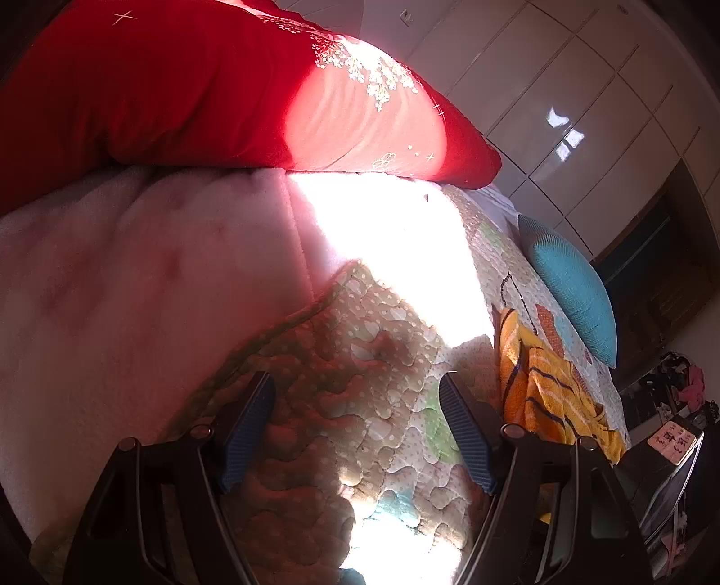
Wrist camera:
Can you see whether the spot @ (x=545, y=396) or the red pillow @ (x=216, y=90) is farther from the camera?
the spot @ (x=545, y=396)
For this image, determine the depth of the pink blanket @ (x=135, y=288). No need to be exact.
110 millimeters
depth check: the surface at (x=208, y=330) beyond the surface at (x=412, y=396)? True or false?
false
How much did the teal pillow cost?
Can't tell from the photo.
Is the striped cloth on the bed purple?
No, the striped cloth is yellow-orange with dark stripes.
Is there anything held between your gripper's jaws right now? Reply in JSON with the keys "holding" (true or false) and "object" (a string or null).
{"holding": false, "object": null}
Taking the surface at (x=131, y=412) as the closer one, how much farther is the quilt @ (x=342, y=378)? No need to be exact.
67 millimeters
